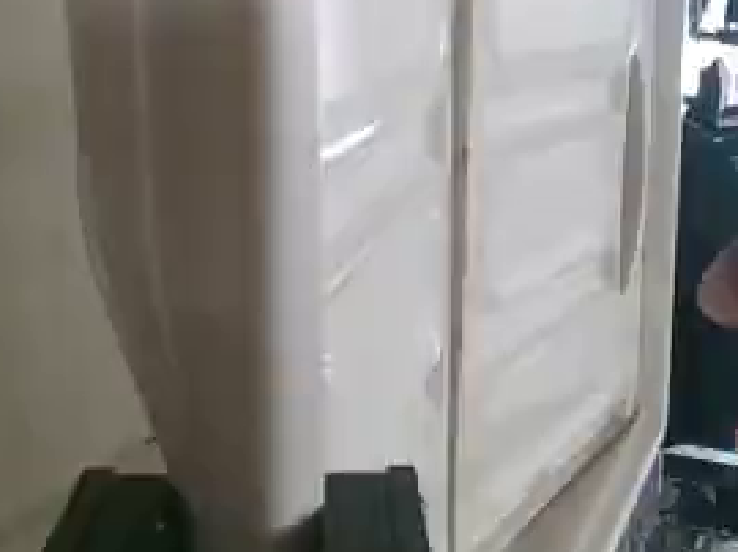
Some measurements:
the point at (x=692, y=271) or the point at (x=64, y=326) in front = the point at (x=64, y=326)
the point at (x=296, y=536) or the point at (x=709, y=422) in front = the point at (x=296, y=536)
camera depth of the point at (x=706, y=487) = 722 cm
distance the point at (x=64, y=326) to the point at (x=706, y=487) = 731 cm
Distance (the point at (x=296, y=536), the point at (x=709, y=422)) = 161 cm
